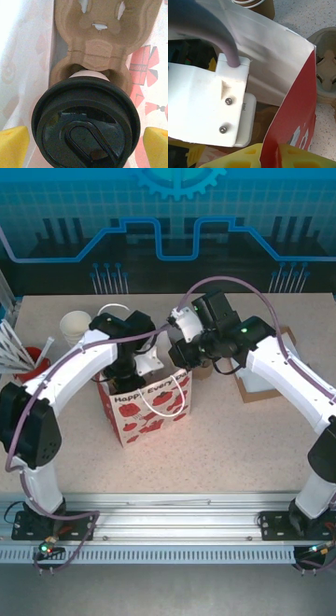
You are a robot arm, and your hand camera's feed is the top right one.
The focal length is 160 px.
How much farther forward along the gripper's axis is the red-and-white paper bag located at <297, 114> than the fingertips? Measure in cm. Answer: 2.0
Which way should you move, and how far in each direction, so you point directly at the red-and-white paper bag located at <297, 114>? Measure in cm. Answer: 1.7 right, 1.2 up
